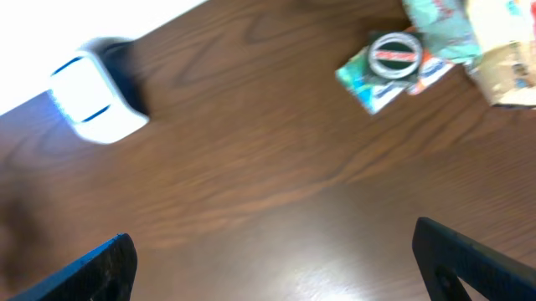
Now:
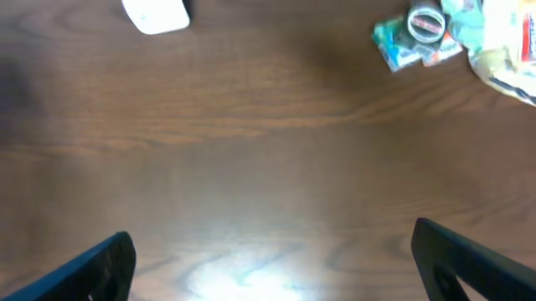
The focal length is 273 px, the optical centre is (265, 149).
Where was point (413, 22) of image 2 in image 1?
[378, 57]
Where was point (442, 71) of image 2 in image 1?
[437, 93]
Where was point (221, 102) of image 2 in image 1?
[199, 194]
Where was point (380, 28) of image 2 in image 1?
[343, 71]
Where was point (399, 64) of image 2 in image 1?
[377, 106]
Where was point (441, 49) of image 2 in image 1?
[425, 74]
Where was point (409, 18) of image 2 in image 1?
[371, 54]
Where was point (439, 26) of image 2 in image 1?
[411, 52]
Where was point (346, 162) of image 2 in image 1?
[347, 231]
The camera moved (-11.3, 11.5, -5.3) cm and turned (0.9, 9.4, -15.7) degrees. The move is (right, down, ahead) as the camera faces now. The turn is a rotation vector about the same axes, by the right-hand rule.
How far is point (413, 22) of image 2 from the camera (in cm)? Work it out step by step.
Same point in image 1: (378, 57)
Lens distortion: small
Without the rotation = (378, 57) rotated by (-0.9, -9.4, 15.7) degrees = (347, 93)
Disparity in y = 93 - 22 = 71 px
Pixels from centre = 93 - 149 = -56 px
Depth = (focal length * move down - pixels from centre * move ahead) / disparity = (273 * 11.5 - (-56) * (-5.3)) / 71 = (3139.5 - 296.8) / 71 = 2842.7 / 71 = 40.0 cm
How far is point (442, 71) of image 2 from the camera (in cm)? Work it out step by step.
Same point in image 1: (437, 93)
Lens distortion: small
Without the rotation = (437, 93) rotated by (-0.9, -9.4, 15.7) degrees = (387, 141)
Disparity in y = 141 - 71 = 70 px
Pixels from centre = 141 - 149 = -8 px
Depth = (focal length * move down - pixels from centre * move ahead) / disparity = (273 * 11.5 - (-8) * (-5.3)) / 70 = (3139.5 - 42.4) / 70 = 3097.1 / 70 = 44.2 cm
